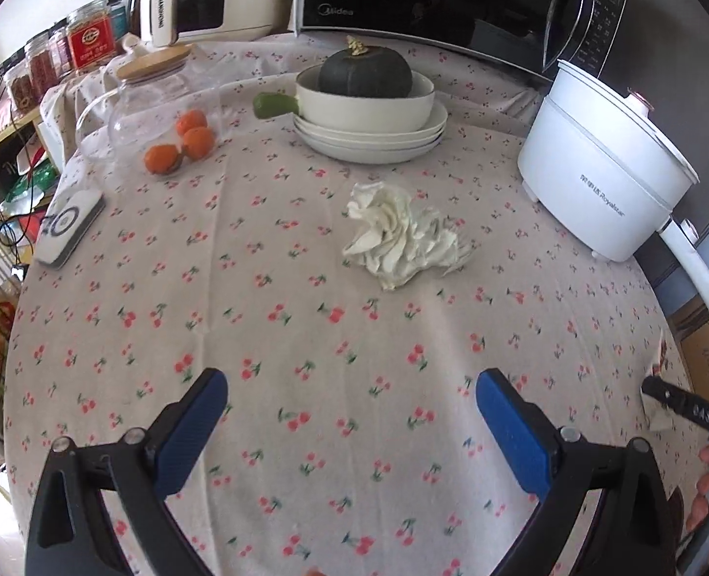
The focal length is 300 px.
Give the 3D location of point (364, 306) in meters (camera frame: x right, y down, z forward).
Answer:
(0.007, 0.013, 0.208)

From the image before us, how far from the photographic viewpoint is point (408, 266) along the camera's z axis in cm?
21.0

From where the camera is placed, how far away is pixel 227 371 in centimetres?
17.0

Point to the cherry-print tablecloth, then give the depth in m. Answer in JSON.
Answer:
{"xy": [314, 350], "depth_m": 0.186}

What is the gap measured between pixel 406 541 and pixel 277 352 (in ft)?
0.470

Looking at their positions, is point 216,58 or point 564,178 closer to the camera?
point 564,178

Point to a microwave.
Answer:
(437, 9)

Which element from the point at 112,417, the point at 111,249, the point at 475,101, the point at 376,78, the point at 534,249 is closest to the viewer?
the point at 112,417

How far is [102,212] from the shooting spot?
22.1cm

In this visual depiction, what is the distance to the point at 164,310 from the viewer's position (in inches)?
7.21

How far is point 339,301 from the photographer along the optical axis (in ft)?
0.682

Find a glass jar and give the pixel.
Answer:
(153, 107)

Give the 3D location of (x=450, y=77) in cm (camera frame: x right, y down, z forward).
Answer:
(13.8, -29.9, 33.7)

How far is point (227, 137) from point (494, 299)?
12.98 inches

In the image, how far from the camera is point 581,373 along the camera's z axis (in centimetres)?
18.8

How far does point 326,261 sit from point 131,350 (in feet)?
0.524

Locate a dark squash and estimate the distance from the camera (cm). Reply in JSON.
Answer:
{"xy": [366, 72], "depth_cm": 23.5}

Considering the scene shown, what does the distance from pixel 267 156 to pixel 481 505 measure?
0.352m

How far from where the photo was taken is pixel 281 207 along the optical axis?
0.248 m

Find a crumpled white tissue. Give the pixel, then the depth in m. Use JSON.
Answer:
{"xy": [403, 236], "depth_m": 0.189}

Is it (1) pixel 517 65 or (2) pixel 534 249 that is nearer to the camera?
(2) pixel 534 249

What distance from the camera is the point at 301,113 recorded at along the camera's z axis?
0.270 m
